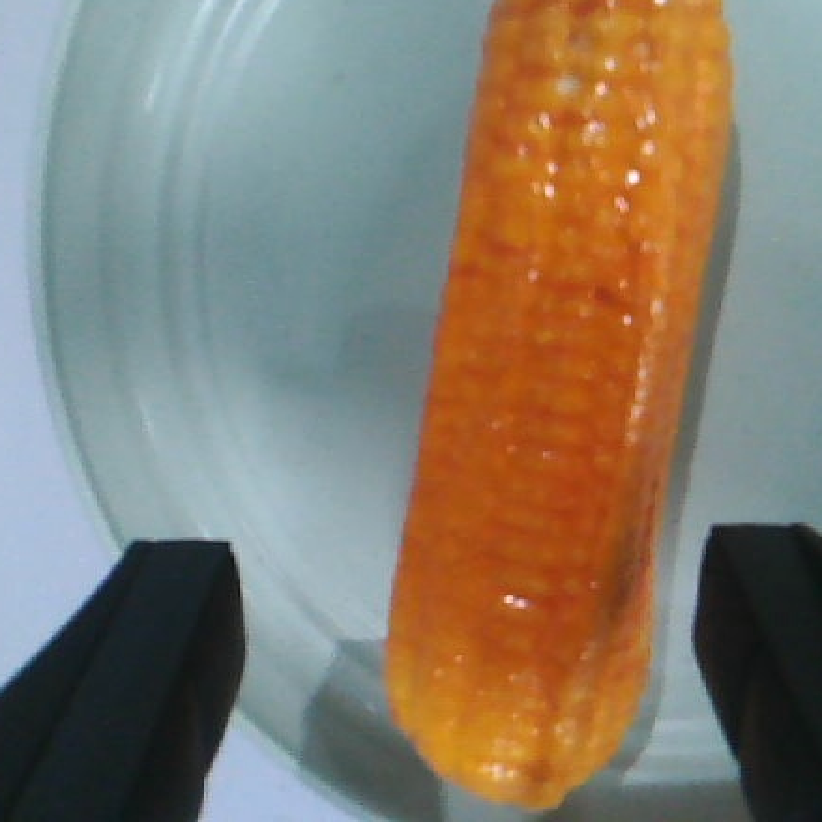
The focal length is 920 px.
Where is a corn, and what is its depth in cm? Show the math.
Location: (521, 605)
Edge pixels: (437, 340), (685, 378)
Size in the image = sqrt((685 - 437)**2 + (378 - 340)**2) = 251 px
Actual size ~ 3.6 cm
Distance from the camera = focal length * actual size / size in the image = 920 * 3.6 / 251 = 13.2 cm
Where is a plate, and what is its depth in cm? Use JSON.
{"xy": [268, 81], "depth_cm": 16.9}
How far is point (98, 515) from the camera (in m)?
0.171
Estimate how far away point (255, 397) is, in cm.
17.9
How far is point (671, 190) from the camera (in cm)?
11.8
